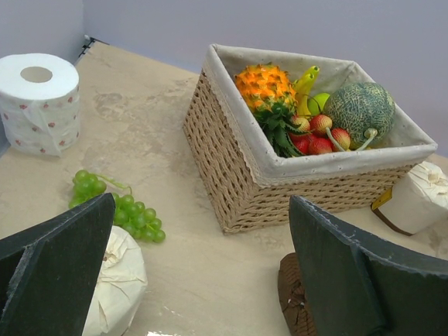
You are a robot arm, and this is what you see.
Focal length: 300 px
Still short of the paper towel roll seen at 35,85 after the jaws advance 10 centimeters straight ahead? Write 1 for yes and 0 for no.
1
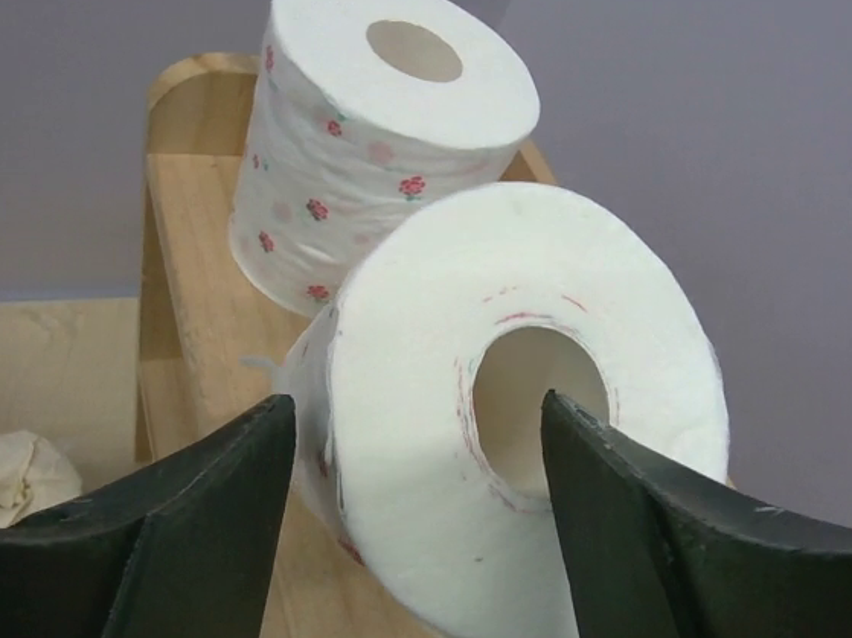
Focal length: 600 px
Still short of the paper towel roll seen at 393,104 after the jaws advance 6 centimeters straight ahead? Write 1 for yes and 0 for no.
1
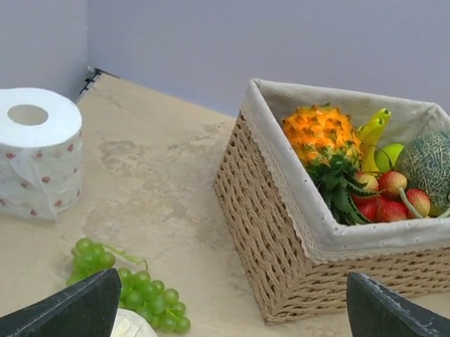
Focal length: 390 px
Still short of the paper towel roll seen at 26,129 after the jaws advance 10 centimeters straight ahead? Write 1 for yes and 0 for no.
1
